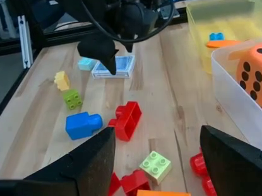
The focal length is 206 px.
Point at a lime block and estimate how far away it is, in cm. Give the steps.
Pixel: (156, 165)
Endpoints: (146, 158), (166, 175)
Size in pixels = sqrt((166 - 146)^2 + (175 - 158)^2) = 26 px
True size ≈ 3.6 cm
Distance from the camera = focal length * true size / size in pixels = 206 * 3.6 / 26 = 28.5 cm
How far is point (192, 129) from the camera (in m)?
0.34
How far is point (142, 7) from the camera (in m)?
0.35
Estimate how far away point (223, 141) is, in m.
0.08
